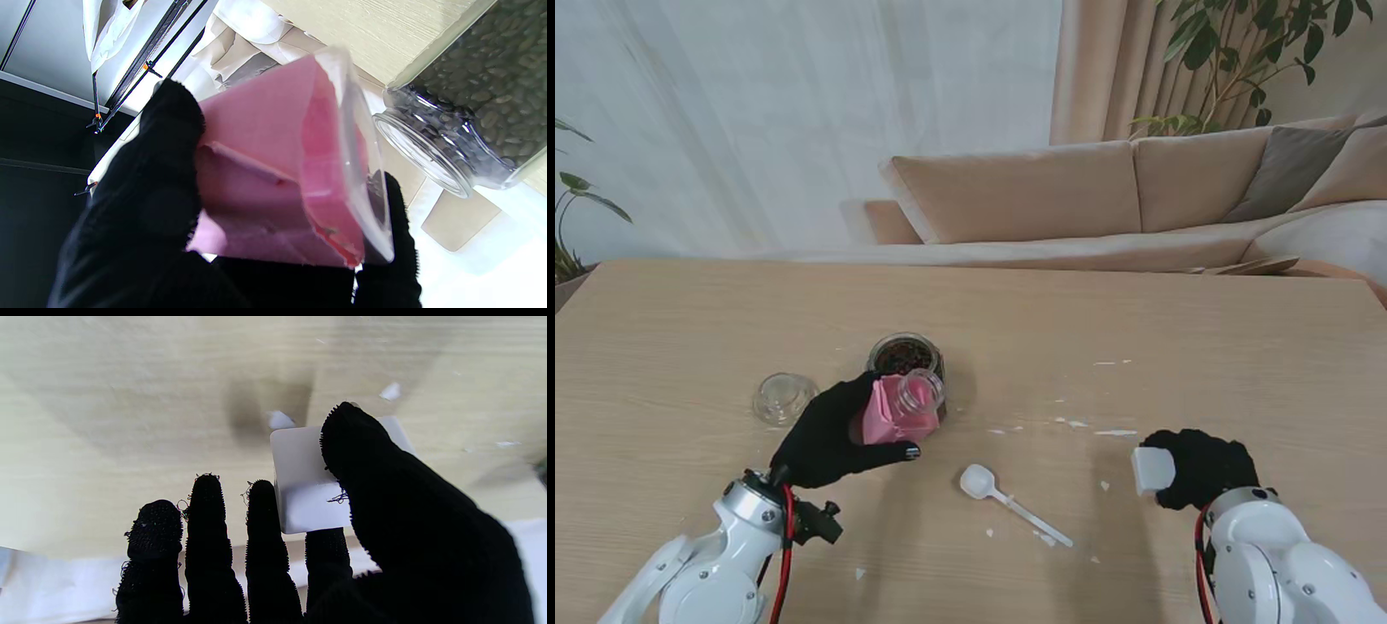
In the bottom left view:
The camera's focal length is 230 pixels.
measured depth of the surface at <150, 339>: 0.117m
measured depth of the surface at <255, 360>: 0.132m
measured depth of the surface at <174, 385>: 0.142m
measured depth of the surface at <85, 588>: 0.570m
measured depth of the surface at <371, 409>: 0.175m
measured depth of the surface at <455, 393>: 0.167m
